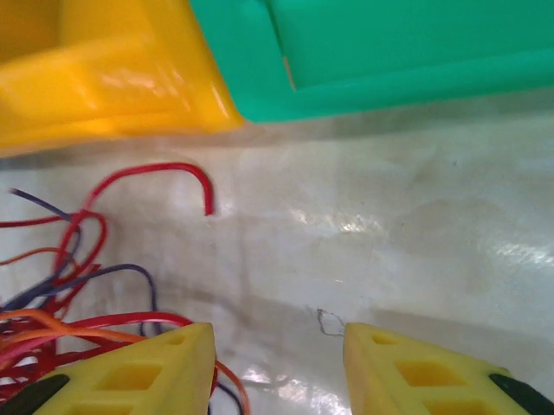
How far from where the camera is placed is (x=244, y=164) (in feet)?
0.393

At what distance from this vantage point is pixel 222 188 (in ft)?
0.404

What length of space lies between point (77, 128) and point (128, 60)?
0.036m

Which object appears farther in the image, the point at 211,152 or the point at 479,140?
the point at 211,152

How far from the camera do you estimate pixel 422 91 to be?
68mm

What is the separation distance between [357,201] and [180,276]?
2.83 inches

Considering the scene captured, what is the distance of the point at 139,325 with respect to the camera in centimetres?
13.5

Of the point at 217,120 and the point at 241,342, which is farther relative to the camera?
the point at 241,342

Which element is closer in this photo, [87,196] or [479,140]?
[479,140]

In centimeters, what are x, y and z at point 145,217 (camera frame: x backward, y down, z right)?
(-13.7, 0.3, -5.3)

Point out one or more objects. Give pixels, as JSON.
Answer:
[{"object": "cables", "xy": [69, 295]}]

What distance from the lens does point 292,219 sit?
112 mm

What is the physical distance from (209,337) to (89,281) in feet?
0.296

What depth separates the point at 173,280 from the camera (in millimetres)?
131

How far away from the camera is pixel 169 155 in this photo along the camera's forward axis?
0.438 feet

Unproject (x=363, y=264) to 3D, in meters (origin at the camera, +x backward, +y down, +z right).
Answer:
(-0.103, 0.016, 0.026)

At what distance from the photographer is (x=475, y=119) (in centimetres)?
9.2

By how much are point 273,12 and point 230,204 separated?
68 mm
